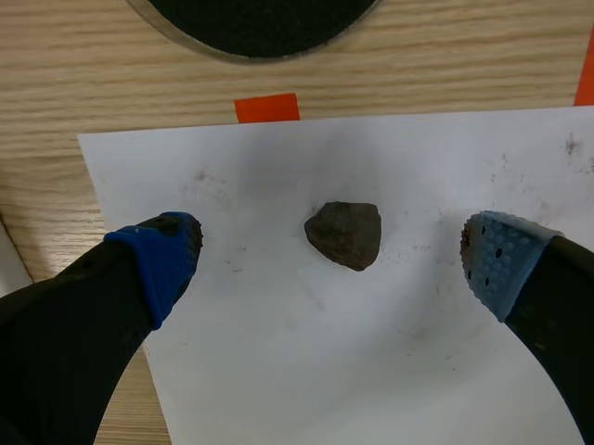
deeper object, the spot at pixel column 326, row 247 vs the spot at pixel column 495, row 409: the spot at pixel column 495, row 409
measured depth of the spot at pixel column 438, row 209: 0.126 metres
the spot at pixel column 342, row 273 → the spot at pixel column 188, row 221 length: 0.063 metres
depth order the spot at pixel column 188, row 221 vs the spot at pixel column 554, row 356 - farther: the spot at pixel column 188, row 221
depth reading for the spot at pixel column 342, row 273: 0.141 metres
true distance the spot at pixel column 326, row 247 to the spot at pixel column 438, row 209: 0.042 metres
